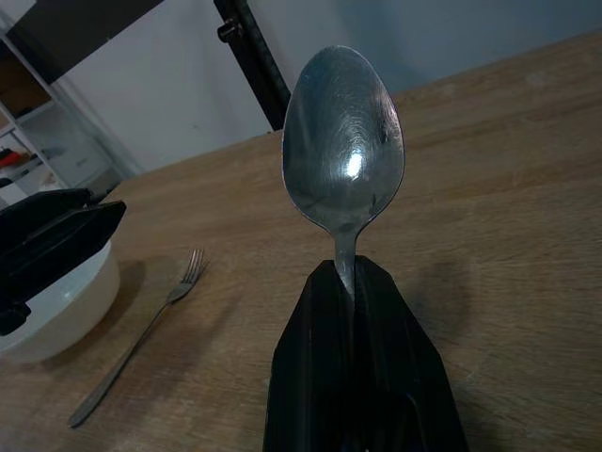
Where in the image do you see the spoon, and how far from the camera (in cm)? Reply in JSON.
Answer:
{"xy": [342, 141], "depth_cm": 12.2}

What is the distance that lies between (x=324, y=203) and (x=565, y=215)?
16.3cm

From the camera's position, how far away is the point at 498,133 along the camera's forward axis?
1.019ft

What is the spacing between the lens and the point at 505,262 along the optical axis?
20.3 centimetres

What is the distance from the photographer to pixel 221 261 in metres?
0.370

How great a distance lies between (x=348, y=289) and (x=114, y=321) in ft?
1.169

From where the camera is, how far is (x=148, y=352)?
0.307m

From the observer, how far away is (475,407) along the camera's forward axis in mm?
154

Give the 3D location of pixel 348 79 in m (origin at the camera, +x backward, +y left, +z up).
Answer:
(-0.124, -0.015, 0.046)

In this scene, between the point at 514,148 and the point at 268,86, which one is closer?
the point at 514,148

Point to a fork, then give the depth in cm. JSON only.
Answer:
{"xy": [141, 339], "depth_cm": 32.7}

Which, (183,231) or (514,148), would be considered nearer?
(514,148)

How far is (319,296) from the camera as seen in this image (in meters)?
0.085

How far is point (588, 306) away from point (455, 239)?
8.2cm

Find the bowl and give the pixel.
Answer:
[56, 310]

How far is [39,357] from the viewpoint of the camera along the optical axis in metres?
0.342

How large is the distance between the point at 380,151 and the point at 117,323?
349mm

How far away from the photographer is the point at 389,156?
12.1 centimetres

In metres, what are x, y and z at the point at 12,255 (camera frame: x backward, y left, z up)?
(-0.192, 0.147, -0.018)
